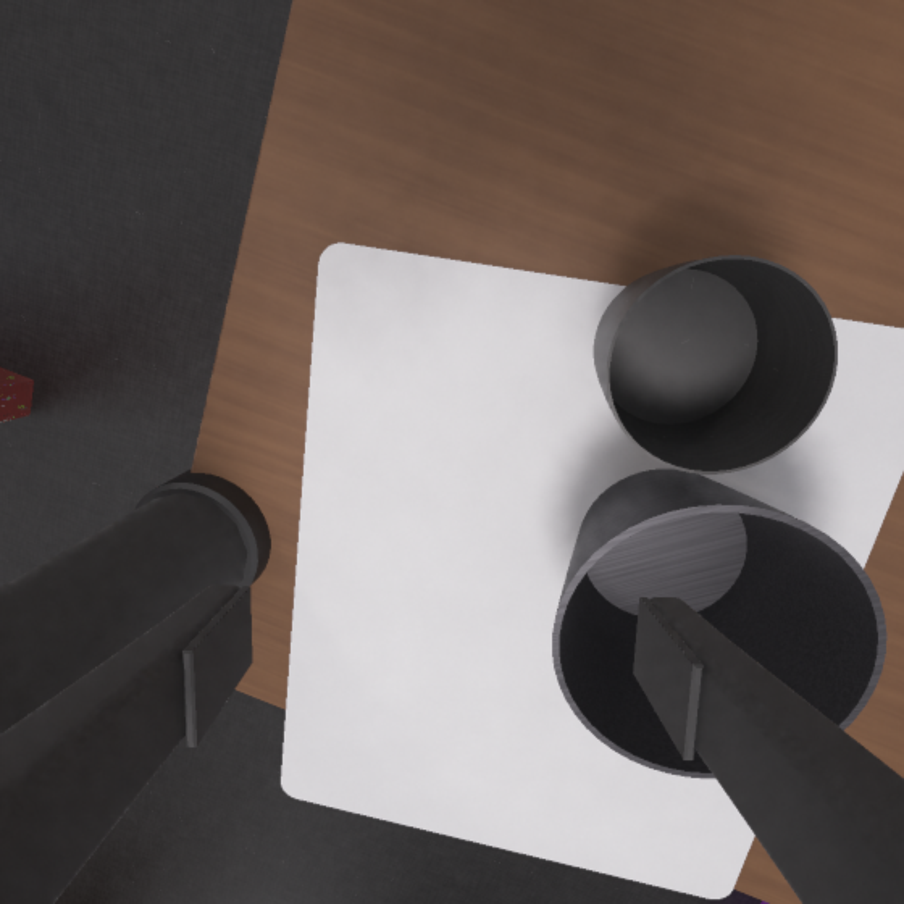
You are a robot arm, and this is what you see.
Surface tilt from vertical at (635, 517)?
~8°
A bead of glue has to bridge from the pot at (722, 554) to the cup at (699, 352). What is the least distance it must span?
~1 cm
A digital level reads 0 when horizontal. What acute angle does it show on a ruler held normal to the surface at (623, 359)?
~90°
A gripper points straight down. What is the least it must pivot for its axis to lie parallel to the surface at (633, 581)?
~90°
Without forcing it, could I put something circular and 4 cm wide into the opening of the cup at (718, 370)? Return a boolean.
true
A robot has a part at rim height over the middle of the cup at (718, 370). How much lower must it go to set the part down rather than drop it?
~8 cm
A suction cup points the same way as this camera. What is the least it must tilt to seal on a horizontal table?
~18°
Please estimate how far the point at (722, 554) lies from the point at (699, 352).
~12 cm
